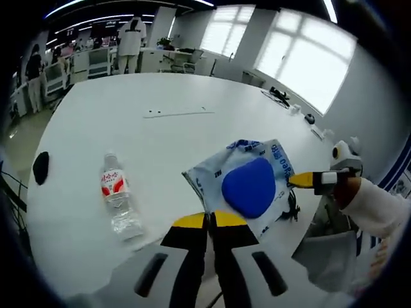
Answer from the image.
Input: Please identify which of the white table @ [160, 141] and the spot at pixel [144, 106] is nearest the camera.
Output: white table @ [160, 141]
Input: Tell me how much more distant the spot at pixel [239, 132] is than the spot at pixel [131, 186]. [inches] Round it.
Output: 11
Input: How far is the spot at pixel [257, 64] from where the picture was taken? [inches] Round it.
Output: 92
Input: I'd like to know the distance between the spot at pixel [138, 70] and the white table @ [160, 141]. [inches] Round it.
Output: 118
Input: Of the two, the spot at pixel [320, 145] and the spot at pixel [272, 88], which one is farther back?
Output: spot at pixel [272, 88]
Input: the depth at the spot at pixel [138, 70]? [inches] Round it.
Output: 90
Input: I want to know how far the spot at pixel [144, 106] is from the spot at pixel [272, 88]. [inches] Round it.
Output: 68
